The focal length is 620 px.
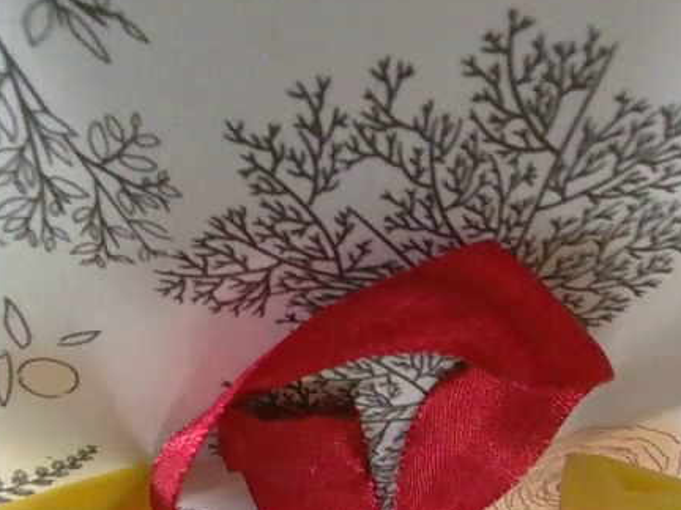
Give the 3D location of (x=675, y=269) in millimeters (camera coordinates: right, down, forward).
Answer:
(42, 2, 76)

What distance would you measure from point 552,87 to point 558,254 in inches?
0.87

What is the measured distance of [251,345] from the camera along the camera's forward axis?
2.95 inches

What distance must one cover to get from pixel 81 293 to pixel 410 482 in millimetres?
58

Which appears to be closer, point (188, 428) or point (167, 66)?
point (167, 66)

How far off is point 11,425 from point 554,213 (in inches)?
2.86

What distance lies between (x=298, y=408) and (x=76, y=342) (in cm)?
3.1

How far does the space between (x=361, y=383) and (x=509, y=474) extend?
0.029 meters

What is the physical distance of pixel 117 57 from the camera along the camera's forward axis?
5.0 cm

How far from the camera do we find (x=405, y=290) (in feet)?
0.232

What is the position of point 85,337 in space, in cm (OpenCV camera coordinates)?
(-2.9, 1.0, 7.1)

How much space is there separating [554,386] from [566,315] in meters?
0.011

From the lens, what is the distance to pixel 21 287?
6.5 cm

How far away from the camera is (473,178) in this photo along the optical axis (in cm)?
6.3

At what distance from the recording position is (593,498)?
0.073 metres

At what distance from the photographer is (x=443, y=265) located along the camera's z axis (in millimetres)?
70

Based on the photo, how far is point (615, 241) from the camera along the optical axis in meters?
0.071

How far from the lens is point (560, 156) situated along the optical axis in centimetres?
6.2

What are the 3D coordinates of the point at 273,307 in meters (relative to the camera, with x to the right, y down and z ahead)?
(-0.008, 0.006, 0.071)

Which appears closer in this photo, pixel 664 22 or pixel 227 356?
pixel 664 22
